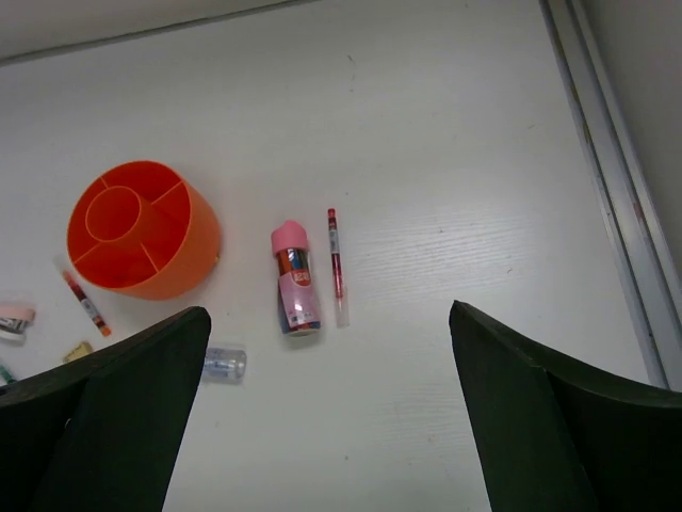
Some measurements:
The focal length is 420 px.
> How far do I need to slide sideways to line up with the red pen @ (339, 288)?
right by 2mm
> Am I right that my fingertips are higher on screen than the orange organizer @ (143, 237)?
no
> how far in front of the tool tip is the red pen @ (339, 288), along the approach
203mm
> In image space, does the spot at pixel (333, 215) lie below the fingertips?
no
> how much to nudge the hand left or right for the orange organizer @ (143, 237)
left by 199mm
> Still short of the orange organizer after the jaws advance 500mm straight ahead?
no
